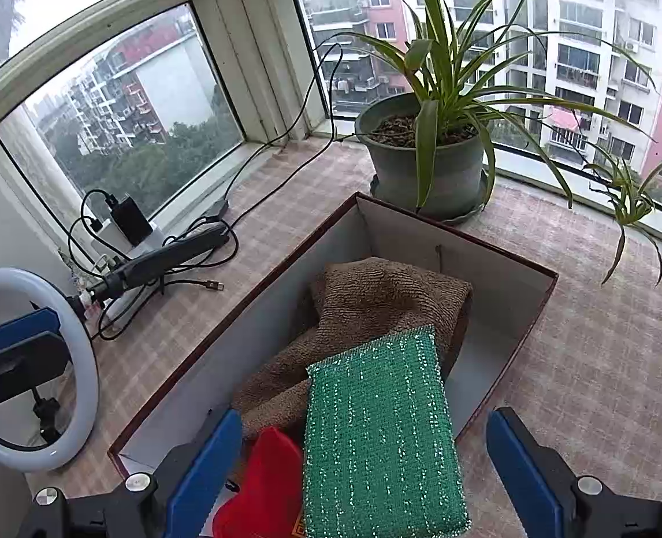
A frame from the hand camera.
> Not the pixel distance, the real one: how far is the surface at (x=191, y=110) from the surface at (x=301, y=521) in cm? Reply in plain English.
60.2 centimeters or so.
> quick check: the surface at (x=88, y=151) or the surface at (x=175, y=122) closer to cam? Reply in plain English.
The surface at (x=88, y=151) is in front.
> Find a checked cloth and give the pixel.
(x=621, y=375)
> Estimate the distance from the camera to the brown fuzzy towel near (x=379, y=294). In cm, please. Reply in plain English.
It's roughly 24.0 centimeters from the lens.
> How far back from the lens is the green sparkly sponge near (x=382, y=438) in cm? Reply in plain English.
Approximately 16.0 centimeters.
> Give the pixel coordinates of the red soft pouch.
(x=263, y=508)
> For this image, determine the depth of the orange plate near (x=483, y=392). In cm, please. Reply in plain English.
This image doesn't seem to have an orange plate in it.
